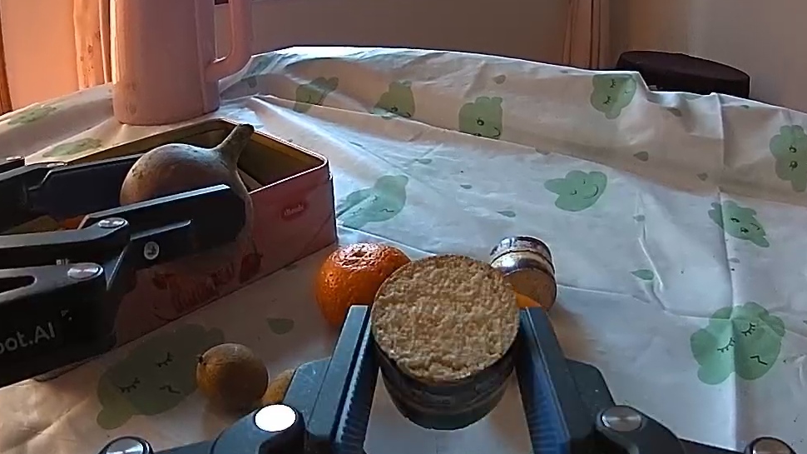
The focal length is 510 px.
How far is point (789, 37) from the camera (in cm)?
190.4
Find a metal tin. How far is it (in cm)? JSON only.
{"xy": [522, 258], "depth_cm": 22.9}
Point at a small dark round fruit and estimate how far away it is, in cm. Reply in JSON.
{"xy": [230, 375], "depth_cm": 16.5}
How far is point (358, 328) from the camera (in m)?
0.104
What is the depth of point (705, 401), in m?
0.176
